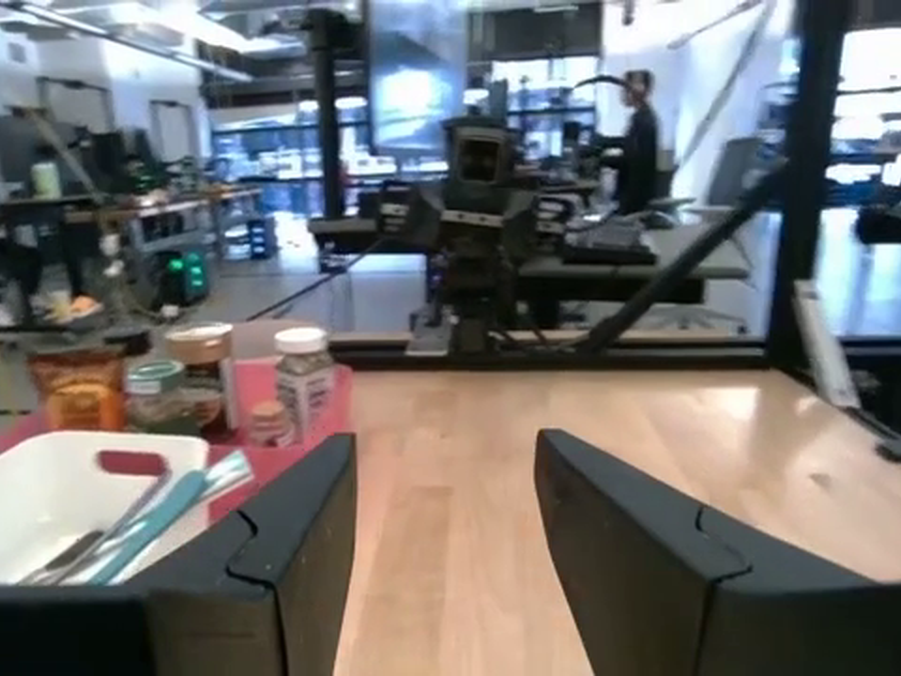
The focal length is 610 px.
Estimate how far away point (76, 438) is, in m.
0.428
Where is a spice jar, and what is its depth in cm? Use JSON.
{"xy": [198, 344], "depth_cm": 53.9}
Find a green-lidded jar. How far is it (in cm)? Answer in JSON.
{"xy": [160, 412], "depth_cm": 46.1}
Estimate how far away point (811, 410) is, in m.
0.590
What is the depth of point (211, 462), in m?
0.412
